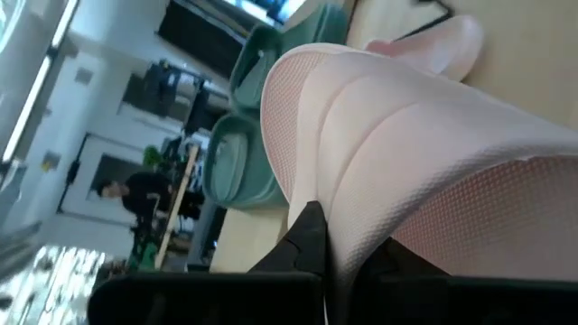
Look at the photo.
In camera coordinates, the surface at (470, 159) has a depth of six centimetres.
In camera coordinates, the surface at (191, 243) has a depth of three hundred twenty-five centimetres.
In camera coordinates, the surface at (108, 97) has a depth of three hundred seventy-six centimetres.
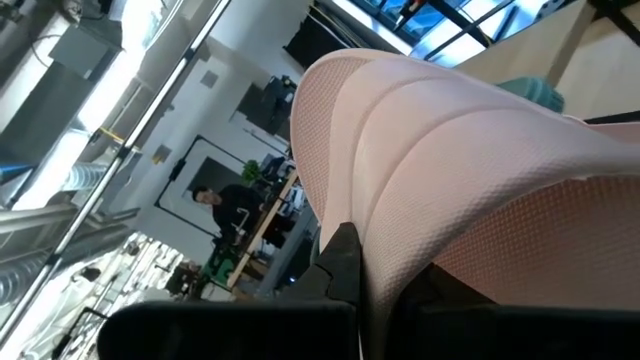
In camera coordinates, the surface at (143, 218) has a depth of four hundred twenty-four centimetres.
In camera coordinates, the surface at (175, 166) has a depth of four hundred twenty-six centimetres.
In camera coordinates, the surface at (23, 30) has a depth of two hundred forty-four centimetres.
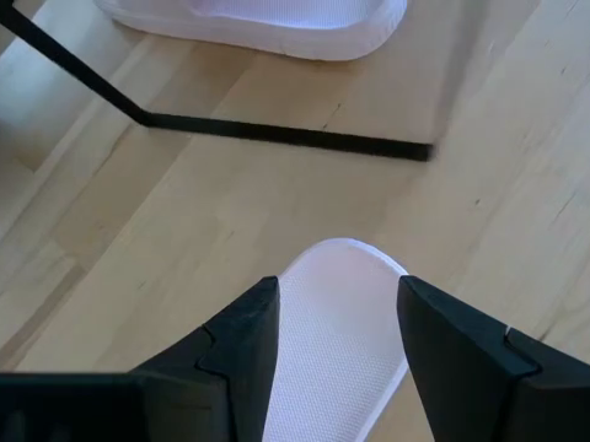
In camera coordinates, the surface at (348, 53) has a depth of twenty-five centimetres.
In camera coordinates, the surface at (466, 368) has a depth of six centimetres.
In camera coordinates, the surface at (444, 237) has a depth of twenty-two centimetres.
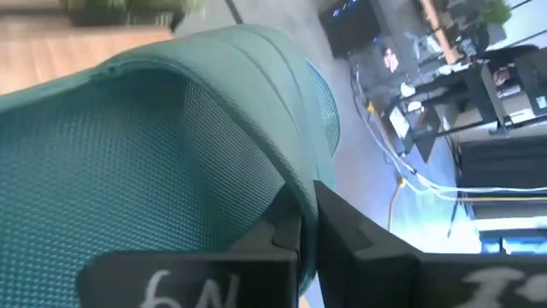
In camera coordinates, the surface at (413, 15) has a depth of two hundred seventy-six centimetres.
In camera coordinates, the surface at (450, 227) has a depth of three hundred ninety-one centimetres.
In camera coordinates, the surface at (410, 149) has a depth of three hundred forty centimetres.
